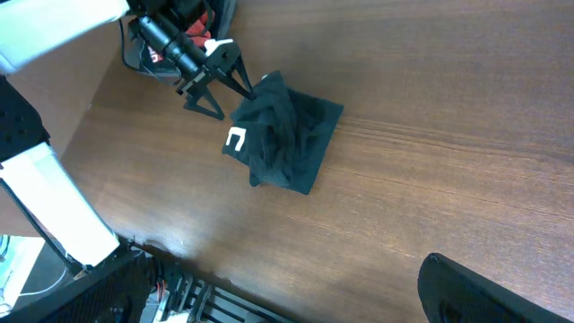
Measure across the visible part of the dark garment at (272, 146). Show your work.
Real size ~ 19.9 cm
Opposite edges: (259, 182), (295, 91)
Size in the image = sqrt((295 - 259)**2 + (182 - 91)**2) = 98 px
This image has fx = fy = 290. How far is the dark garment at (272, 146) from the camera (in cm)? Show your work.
Depth = focal length * real size / size in the image = 290 * 19.9 / 98 = 58.9 cm
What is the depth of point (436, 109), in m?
0.489
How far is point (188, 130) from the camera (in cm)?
70.3
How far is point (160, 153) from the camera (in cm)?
71.4
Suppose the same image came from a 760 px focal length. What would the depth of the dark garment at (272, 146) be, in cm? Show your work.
Depth = focal length * real size / size in the image = 760 * 19.9 / 98 = 154.3 cm
